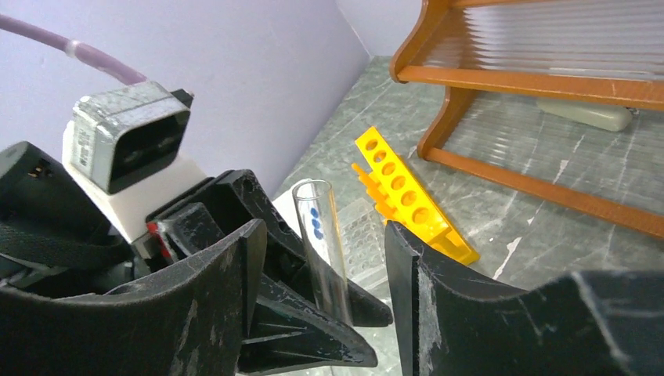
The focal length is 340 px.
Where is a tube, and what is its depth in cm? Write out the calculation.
Location: (333, 287)
Opposite edges: (310, 180), (333, 317)
Apparent size = sqrt((333 - 310)^2 + (317 - 180)^2) = 139 px
Real size: about 7.2 cm
Depth = focal length * real size / apparent size = 340 * 7.2 / 139 = 17.6 cm
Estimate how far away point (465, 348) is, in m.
0.06
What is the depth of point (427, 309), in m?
0.08
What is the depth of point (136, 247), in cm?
16.0
